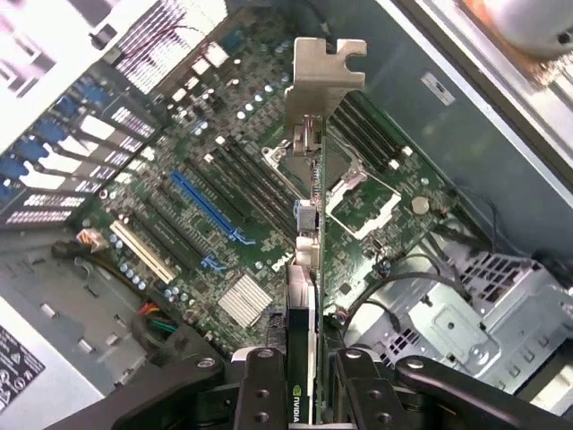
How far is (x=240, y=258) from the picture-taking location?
0.384 metres

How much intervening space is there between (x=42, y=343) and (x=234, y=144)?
24.2cm

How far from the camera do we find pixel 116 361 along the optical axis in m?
0.277

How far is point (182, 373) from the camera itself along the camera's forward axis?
0.302 feet

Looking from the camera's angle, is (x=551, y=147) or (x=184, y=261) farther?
(x=184, y=261)

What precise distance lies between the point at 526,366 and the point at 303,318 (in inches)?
11.54

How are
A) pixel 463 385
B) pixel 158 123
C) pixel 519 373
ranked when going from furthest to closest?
1. pixel 158 123
2. pixel 519 373
3. pixel 463 385

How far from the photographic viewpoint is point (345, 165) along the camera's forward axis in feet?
1.261

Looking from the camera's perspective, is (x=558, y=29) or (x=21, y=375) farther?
(x=558, y=29)

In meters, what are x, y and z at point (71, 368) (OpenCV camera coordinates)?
(-0.147, 0.102, 0.238)

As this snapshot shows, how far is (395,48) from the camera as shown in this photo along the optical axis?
275 mm

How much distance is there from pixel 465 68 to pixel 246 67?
227 millimetres

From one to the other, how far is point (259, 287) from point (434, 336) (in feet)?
0.582

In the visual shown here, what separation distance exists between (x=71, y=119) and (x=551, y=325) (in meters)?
0.441

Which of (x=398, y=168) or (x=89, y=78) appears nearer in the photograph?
(x=89, y=78)

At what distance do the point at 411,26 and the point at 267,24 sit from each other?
19.5cm

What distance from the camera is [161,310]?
360mm

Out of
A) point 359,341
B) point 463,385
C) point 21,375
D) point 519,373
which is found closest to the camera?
point 463,385

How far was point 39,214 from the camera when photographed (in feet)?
1.044

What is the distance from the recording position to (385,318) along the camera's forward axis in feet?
1.331

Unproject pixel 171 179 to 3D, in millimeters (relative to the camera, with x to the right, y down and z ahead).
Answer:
(-124, -43, 382)

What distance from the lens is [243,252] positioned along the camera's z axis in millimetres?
385

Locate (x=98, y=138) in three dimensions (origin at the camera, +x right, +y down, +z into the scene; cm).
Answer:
(-16.0, -6.9, 30.0)
